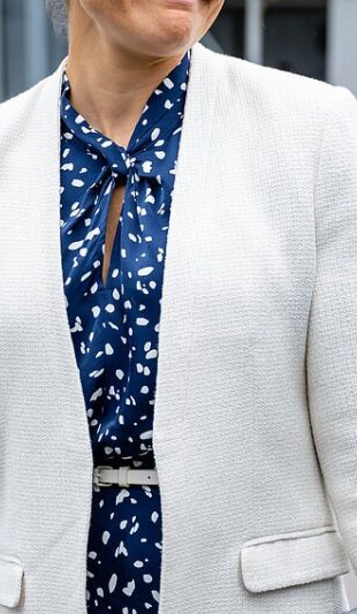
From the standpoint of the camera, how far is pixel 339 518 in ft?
7.17

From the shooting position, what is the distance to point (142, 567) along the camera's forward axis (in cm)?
218

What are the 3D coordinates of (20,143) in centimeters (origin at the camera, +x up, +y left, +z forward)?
(21, 20, 232)

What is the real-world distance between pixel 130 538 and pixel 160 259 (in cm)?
34

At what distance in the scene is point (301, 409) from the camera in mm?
2182

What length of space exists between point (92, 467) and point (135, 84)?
49cm

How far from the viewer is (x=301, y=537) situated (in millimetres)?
2183

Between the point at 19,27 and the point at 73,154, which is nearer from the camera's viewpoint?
the point at 73,154

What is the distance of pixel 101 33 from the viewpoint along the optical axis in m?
2.28

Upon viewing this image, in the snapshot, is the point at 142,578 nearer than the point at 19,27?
Yes

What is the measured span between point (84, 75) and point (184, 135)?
0.57 feet

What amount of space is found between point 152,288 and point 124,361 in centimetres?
9

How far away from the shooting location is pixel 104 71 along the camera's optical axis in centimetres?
229

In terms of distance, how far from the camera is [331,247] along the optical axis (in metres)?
2.16

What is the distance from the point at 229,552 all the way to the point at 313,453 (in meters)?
0.16

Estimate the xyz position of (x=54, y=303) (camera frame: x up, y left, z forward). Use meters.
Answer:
(0.00, 0.15, 2.19)

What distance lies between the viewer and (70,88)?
236 centimetres

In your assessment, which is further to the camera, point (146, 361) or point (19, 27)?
point (19, 27)

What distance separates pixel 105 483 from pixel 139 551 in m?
0.09

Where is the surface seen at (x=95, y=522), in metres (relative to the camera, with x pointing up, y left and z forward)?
(-0.26, 0.10, 2.20)

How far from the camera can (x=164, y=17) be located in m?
2.19
